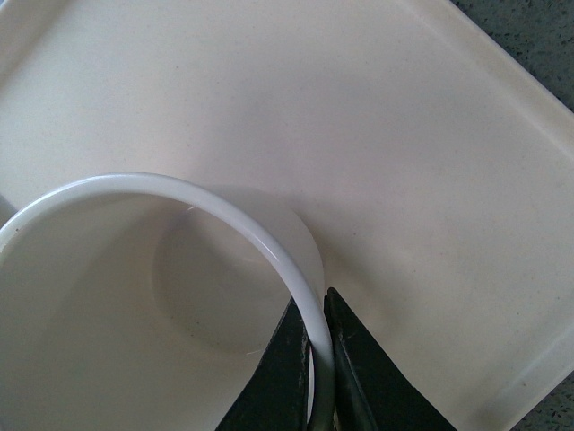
Let me know how far beyond point (x=240, y=215) point (x=52, y=124) sits along the viewing direction. In centimeters, please. Answer: Roughly 10.1 cm
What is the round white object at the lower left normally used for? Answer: Holding drinks
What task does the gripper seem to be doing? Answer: Picking up or placing a white cup
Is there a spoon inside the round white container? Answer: No, it's empty
